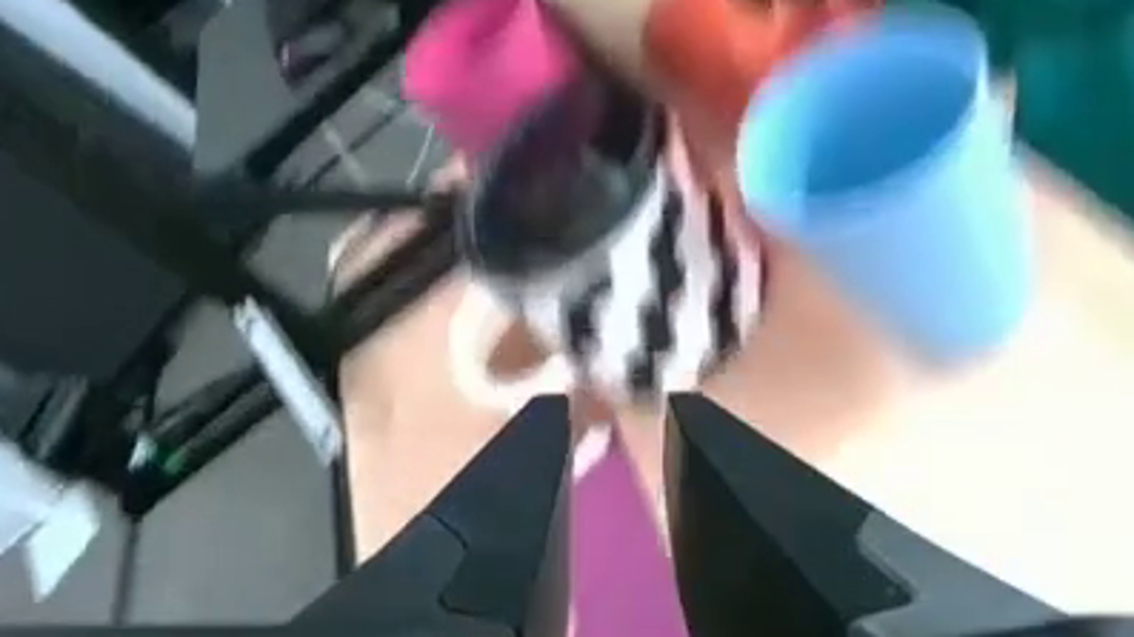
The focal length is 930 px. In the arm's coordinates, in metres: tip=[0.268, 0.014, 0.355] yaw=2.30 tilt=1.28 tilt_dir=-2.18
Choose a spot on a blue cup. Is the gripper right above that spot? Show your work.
Blue cup: at (841, 172)
Going straight down, the gripper lands: below the image
Error right in the image ~ 0.014 m
Error up in the image ~ 0.196 m
Image right, in the arm's axes = (cos(yaw), sin(yaw)) = (cos(2.30), sin(2.30)) = (-0.666, 0.746)
Image up, in the arm's axes = (-sin(yaw), cos(yaw)) = (-0.746, -0.666)
Move = error right * image right + error up * image up = 0.014 * (-0.666, 0.746) + 0.196 * (-0.746, -0.666) = (-0.156, -0.120) m
Goal = tip + move = (0.268, 0.014) + (-0.156, -0.120) = (0.112, -0.106) m
Distance to move = sqrt((-0.156)**2 + (-0.120)**2) = 0.197 m
Lined up (within 0.02 m)? 0.197 >= 0.02, so no
